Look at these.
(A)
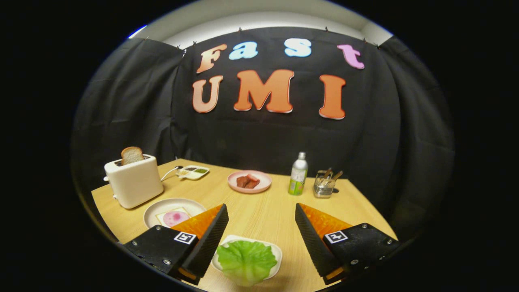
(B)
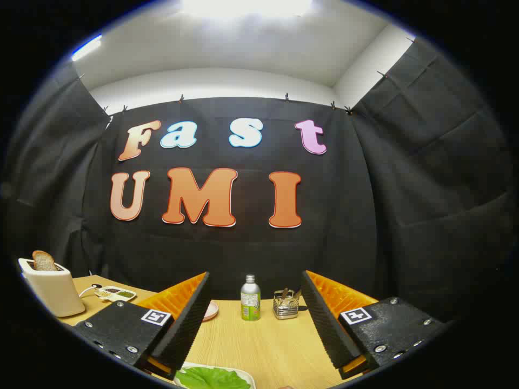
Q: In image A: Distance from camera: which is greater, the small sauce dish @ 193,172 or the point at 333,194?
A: the small sauce dish @ 193,172
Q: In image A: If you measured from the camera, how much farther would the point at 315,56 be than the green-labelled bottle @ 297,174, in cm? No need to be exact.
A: around 14 centimetres
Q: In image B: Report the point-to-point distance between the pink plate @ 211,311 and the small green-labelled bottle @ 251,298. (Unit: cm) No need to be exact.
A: around 18 centimetres
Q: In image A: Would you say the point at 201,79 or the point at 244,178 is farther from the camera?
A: the point at 201,79
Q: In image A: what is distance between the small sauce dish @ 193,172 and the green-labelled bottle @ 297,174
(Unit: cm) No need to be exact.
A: around 50 centimetres
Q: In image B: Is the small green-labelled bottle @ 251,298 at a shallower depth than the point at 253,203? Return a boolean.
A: true
